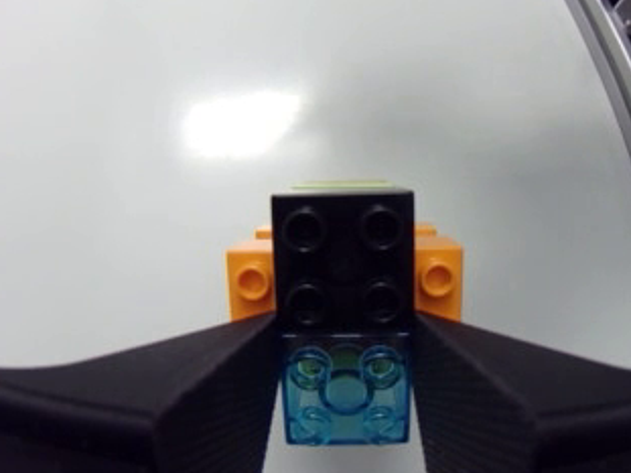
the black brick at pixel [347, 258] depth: 10.7 cm
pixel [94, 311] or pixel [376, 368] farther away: pixel [94, 311]
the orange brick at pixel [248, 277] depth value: 11.8 cm
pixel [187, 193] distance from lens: 26.8 cm
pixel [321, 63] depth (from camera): 30.1 cm
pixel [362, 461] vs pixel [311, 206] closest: pixel [311, 206]
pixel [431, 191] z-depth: 27.9 cm
